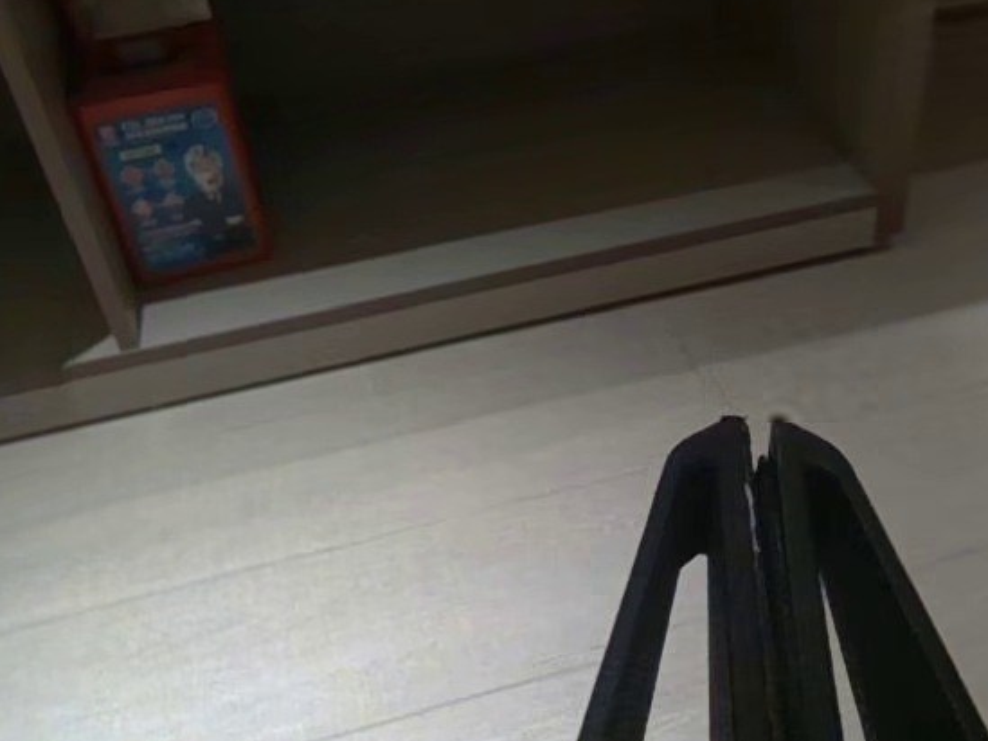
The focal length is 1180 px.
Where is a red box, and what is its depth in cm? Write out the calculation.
Location: (155, 114)
Opposite edges: (144, 68), (197, 274)
Span in the image = sqrt((197 - 144)^2 + (274 - 68)^2) = 213 px
Physical span: about 19.5 cm
Depth = focal length * physical span / span in the image = 1180 * 19.5 / 213 = 108.0 cm
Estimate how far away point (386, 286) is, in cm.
116.8
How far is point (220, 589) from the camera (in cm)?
98.5
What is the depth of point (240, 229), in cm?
116.5
